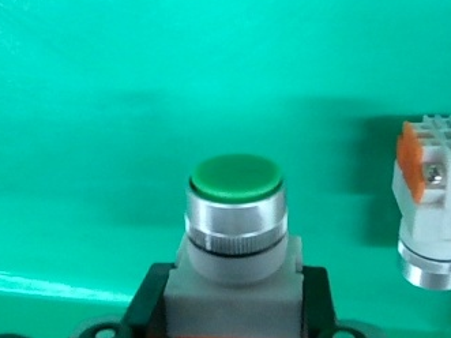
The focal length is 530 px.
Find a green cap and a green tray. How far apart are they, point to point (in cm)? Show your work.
Green cap: at (233, 177), depth: about 14.2 cm
Green tray: at (91, 0), depth: about 19.5 cm
Gap across the image: about 8.2 cm
Depth gap = 19.5 - 14.2 = 5.3 cm
Total distance = sqrt(gap across the image^2 + depth gap^2) = sqrt(8.2^2 + 5.3^2) = 9.8 cm
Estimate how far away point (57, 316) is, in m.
0.251
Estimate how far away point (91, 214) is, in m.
0.235
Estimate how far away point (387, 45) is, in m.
0.198
